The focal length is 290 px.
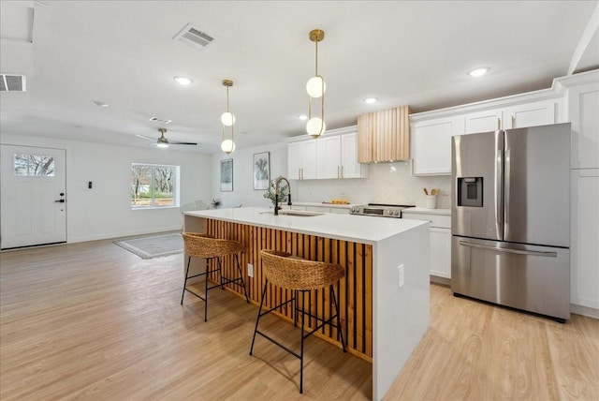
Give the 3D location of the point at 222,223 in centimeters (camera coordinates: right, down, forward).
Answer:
(-94, 28, 349)

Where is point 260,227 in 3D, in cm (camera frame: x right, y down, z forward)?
(-37, 25, 271)

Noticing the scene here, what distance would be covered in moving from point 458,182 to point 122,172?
728cm

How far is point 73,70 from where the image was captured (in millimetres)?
2801

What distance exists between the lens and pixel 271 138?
20.5ft

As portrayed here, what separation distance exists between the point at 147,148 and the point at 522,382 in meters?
8.14

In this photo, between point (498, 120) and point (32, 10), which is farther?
point (498, 120)

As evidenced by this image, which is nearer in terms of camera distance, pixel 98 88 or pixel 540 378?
pixel 540 378

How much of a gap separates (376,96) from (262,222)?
224 cm

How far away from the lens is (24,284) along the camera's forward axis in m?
3.69

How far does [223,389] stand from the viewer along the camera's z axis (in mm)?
1869

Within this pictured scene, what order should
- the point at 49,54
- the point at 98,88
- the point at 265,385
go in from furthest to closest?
the point at 98,88 > the point at 49,54 > the point at 265,385

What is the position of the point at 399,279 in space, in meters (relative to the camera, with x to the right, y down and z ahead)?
(0.70, 0.55, 2.00)

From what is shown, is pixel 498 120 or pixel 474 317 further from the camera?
pixel 498 120

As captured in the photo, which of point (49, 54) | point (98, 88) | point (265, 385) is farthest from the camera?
point (98, 88)

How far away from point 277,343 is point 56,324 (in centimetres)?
215

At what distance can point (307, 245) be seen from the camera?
2.48 m

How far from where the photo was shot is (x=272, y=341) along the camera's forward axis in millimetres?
2139

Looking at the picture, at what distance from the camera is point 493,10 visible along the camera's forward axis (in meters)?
1.98

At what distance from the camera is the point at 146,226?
7.53 meters

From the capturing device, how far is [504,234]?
291cm

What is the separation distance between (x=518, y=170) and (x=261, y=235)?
8.65 ft

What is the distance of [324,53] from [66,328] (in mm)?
3382
